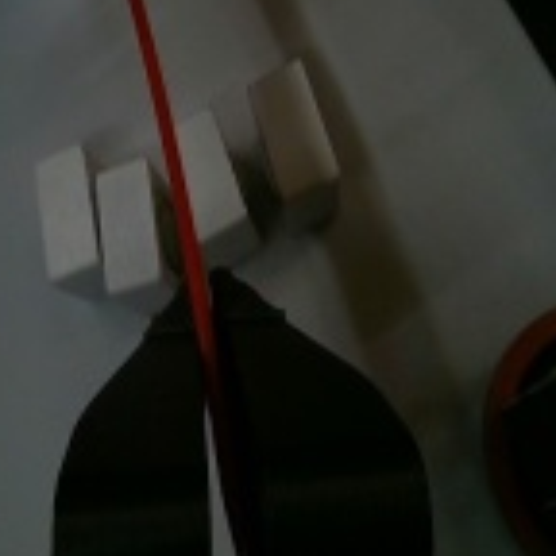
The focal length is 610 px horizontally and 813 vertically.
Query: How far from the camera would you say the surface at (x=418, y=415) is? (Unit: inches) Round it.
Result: 9in.
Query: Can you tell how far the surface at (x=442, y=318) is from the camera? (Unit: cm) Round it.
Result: 23cm.
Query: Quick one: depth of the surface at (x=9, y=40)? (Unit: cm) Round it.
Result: 27cm.
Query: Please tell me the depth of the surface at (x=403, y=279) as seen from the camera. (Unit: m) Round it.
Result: 0.24m.
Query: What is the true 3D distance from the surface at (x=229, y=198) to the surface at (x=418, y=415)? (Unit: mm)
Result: 90mm.
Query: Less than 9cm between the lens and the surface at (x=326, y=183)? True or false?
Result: False.
